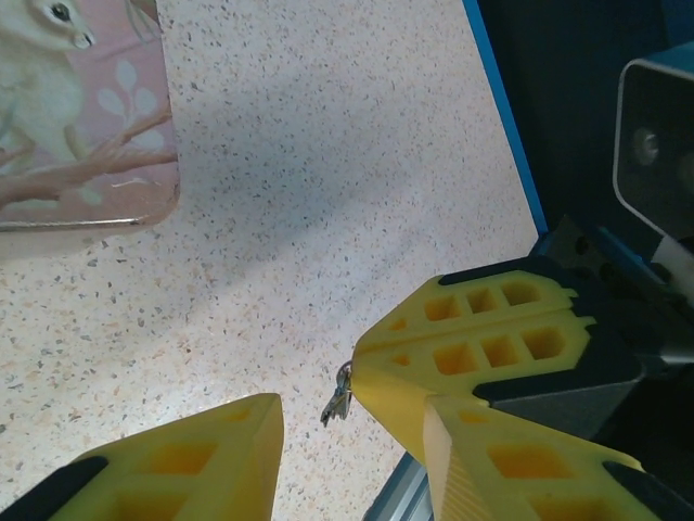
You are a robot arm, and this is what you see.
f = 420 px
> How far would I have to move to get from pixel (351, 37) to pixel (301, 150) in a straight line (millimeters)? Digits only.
119
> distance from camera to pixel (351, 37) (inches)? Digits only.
13.1
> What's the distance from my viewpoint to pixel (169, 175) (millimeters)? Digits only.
129
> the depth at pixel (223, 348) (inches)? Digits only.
8.9
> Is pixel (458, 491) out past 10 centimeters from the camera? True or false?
false
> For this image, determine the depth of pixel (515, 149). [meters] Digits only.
0.560
